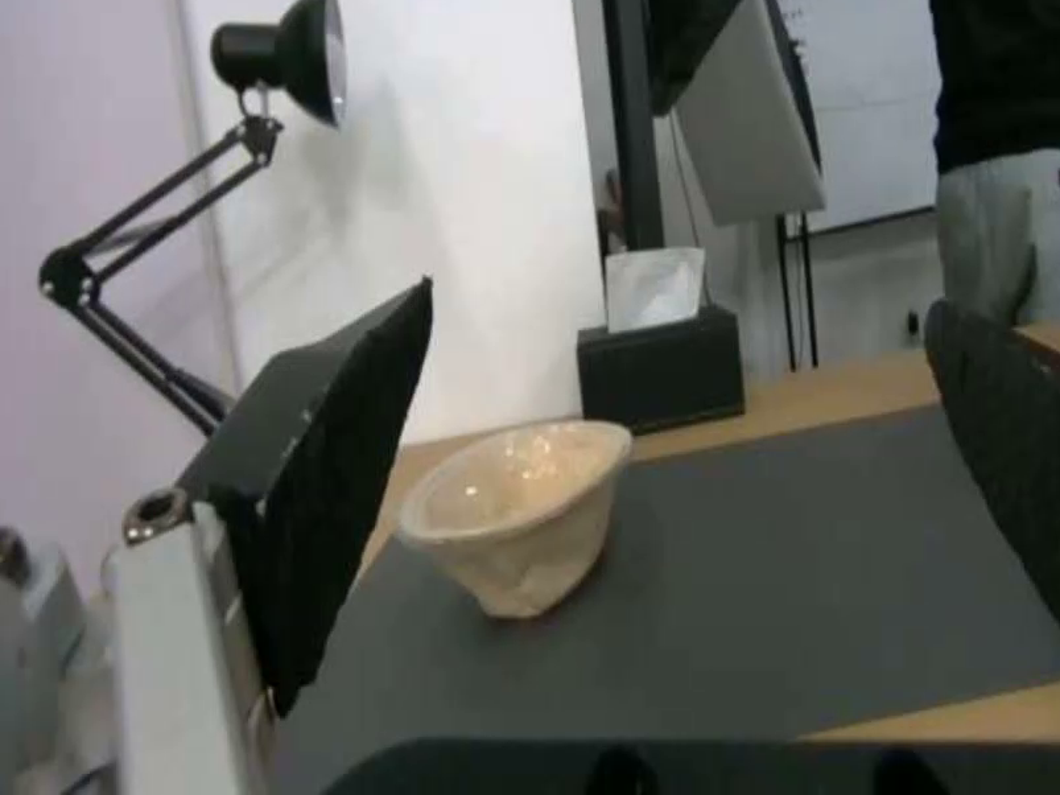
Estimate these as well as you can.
- Report the longest visible dimension of the black tissue box.
a: 0.536m
b: 0.194m
c: 0.322m
d: 0.892m
- b
